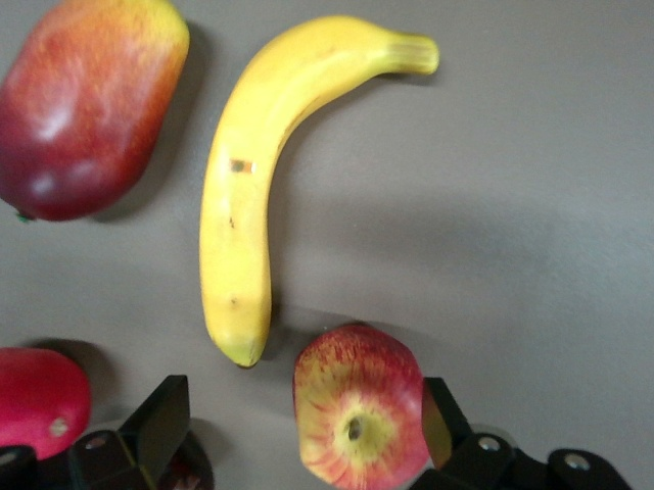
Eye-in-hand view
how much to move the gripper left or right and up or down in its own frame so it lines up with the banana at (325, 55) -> Go 1 centimeter right and 15 centimeters up.
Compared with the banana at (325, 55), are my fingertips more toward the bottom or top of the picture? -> The fingertips are nearer the bottom of the picture than the banana at (325, 55).
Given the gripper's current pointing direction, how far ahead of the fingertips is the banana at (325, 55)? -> Around 3 centimeters to go.
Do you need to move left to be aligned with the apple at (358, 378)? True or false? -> False
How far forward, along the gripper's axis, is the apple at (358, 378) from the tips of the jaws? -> The apple at (358, 378): 1 centimeter.
